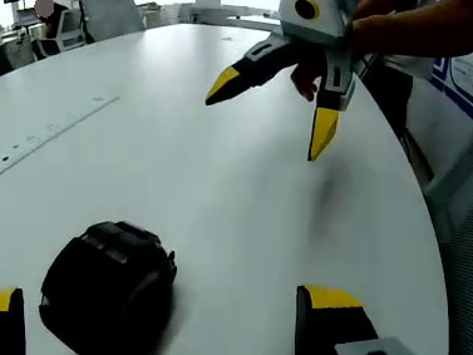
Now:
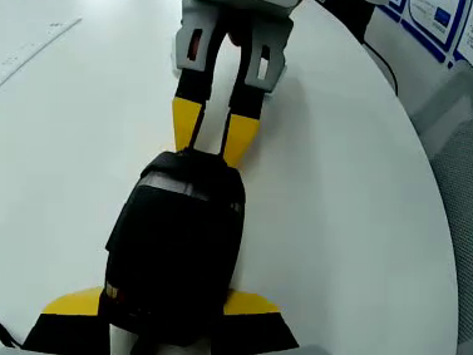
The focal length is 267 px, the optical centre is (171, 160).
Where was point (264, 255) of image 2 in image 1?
[208, 324]
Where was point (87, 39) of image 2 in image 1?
[121, 117]
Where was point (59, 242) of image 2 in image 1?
hidden
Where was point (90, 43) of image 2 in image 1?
[123, 121]
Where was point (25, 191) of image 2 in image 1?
[37, 234]
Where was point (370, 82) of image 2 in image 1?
[388, 162]
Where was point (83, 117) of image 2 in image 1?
[97, 186]
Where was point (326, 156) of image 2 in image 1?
[308, 242]
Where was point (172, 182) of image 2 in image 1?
[95, 240]
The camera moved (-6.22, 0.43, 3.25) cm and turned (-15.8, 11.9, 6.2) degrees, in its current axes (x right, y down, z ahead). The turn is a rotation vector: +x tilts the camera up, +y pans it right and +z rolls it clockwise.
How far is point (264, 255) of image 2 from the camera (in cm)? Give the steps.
Match in image 1: (208, 324)
Lens distortion: too large to triangulate
Depth by eye ≈ 16.1 cm
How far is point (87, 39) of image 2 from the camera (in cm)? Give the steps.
Match in image 1: (121, 117)
Lens distortion: too large to triangulate
Depth by eye ≈ 34.8 cm
